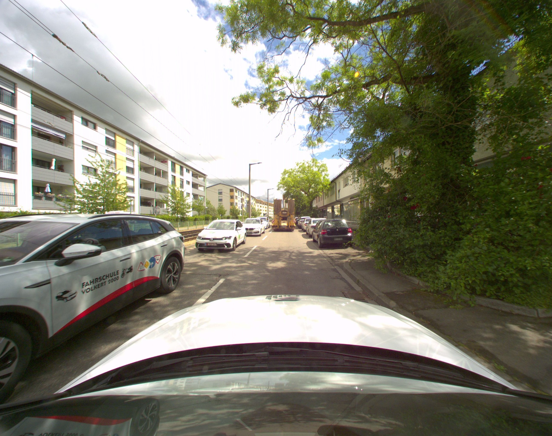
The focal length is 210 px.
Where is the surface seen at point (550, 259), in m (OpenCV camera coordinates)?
(3.81, 0.60, 2.91)

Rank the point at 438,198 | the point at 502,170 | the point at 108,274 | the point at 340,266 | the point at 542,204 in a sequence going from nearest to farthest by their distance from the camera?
1. the point at 108,274
2. the point at 542,204
3. the point at 502,170
4. the point at 438,198
5. the point at 340,266

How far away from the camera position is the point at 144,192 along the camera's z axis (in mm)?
33326

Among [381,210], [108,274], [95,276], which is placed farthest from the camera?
[381,210]

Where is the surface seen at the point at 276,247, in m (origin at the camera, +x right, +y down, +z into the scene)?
(-0.15, 1.57, 10.83)

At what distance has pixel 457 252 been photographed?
3428 millimetres

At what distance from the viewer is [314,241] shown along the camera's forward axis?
1313cm

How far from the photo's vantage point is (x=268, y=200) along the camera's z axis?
60.4 m

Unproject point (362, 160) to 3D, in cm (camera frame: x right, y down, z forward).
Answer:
(217, -145, 540)

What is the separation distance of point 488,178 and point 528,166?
523 mm

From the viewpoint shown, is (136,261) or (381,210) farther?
(381,210)

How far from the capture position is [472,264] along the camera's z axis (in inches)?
128

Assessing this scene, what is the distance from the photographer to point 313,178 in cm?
3182

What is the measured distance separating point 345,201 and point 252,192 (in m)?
13.6

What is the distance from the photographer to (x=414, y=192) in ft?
14.4

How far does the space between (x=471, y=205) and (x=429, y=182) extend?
1.15 metres

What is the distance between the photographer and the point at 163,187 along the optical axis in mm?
39791

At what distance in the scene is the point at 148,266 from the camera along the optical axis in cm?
351

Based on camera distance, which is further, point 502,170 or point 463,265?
point 502,170

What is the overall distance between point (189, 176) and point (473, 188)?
169ft

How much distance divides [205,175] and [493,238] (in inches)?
2398

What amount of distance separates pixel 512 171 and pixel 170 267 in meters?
6.81

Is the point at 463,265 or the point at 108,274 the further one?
the point at 463,265
